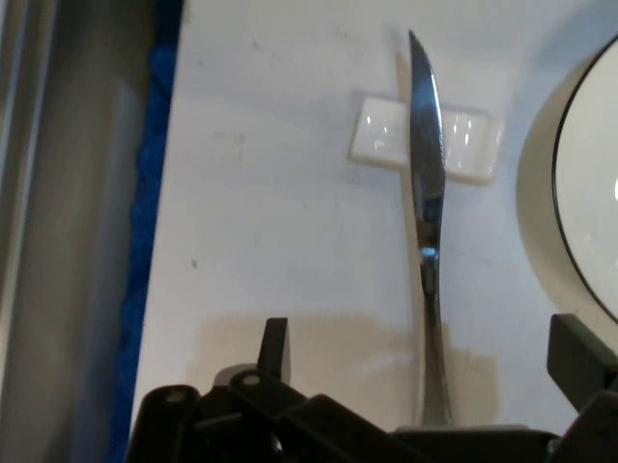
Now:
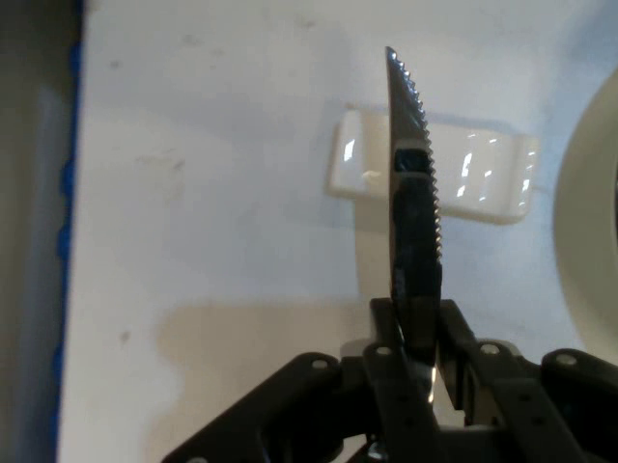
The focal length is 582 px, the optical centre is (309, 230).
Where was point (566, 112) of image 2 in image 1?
[531, 103]
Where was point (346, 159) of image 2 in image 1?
[364, 132]
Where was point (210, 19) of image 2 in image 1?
[270, 30]
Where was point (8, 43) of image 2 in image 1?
[106, 47]
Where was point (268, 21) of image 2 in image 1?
[312, 32]
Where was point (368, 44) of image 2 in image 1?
[385, 50]
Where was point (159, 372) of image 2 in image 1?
[221, 288]
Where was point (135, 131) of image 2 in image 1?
[212, 111]
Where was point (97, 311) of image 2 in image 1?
[178, 242]
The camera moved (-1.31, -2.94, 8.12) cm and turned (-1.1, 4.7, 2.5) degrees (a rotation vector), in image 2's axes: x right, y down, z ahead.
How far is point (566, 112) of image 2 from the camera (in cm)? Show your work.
In image 1: (531, 103)
Lens distortion: small
Corrected for the turn = (531, 103) rotated by (1.1, -4.7, -2.5) degrees = (473, 86)
Parallax in x = 473 - 566 = -93 px
Pixels from centre = 473 - 309 = 164 px
Depth = (focal length * move right - pixels from centre * move ahead) / parallax = (582 * (-1.31) - 164 * 8.12) / (-93) = (-762.42 - 1331.68) / (-93) = -2094.1 / (-93) = 22.5 cm
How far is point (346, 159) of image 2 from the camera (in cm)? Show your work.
In image 1: (364, 132)
Lens distortion: small
Corrected for the turn = (364, 132) rotated by (1.1, -4.7, -2.5) degrees = (312, 120)
Parallax in y = 120 - 159 = -39 px
Pixels from centre = 120 - 230 = -110 px
Depth = (focal length * move down - pixels from centre * move ahead) / parallax = (582 * (-2.94) - (-110) * 8.12) / (-39) = (-1711.08 - (-893.2)) / (-39) = -817.88 / (-39) = 21.0 cm
